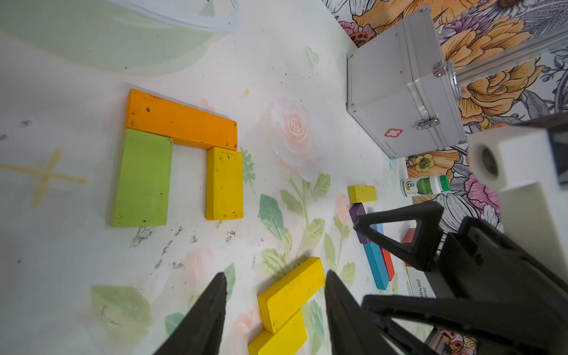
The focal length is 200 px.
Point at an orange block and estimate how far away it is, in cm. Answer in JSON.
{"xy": [181, 123], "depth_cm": 15.9}
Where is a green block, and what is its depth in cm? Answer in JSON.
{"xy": [141, 178], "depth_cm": 13.4}
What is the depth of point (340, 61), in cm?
44.2
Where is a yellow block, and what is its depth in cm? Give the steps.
Location: (224, 183)
Edge pixels: (224, 148), (224, 219)
Size in the image = 219 − 148 = 71 px
Actual size ≈ 5.9 cm
Distance = focal length × actual size ÷ size in the image = 200 × 5.9 ÷ 71 = 16.6 cm
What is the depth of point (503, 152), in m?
0.124
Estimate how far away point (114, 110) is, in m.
0.141
